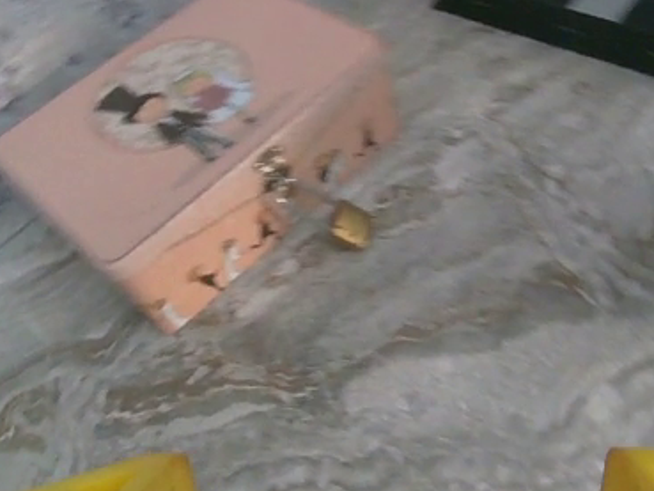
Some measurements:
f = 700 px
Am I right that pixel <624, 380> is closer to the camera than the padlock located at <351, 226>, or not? yes
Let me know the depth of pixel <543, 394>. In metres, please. I'd say 0.395 m.
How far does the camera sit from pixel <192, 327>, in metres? It's about 0.484 m away.
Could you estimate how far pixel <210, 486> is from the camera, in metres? 0.414 m or so.
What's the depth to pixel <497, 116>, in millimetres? Its depth is about 532 mm.
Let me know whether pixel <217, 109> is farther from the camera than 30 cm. yes
